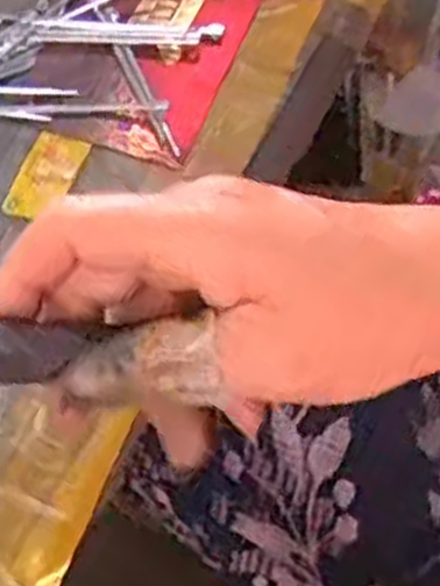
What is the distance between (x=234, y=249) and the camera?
10.42 inches

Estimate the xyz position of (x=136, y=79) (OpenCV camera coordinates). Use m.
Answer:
(-0.037, -0.097, 0.413)

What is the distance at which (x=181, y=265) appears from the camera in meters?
0.265

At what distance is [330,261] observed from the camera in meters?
0.271

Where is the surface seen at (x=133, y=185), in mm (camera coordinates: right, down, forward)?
(-36, -45, 390)

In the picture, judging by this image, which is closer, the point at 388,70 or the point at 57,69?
the point at 57,69

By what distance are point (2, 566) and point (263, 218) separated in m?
0.150

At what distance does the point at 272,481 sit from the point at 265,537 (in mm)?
31

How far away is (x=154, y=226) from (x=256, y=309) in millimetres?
38

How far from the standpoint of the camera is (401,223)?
0.291 meters

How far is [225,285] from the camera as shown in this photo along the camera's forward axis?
26.8 centimetres

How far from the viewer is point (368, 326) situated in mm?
276

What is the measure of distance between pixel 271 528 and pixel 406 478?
6.6cm

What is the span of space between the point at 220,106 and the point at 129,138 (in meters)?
0.044

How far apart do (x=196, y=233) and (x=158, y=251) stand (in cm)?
1.2

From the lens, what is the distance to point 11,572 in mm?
319

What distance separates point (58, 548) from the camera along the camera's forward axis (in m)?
0.323

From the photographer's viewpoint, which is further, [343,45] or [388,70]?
[388,70]

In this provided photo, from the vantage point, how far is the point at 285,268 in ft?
0.879

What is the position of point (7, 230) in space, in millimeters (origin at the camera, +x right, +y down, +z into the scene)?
(-89, -26, 384)

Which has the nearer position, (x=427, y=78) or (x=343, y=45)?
(x=343, y=45)
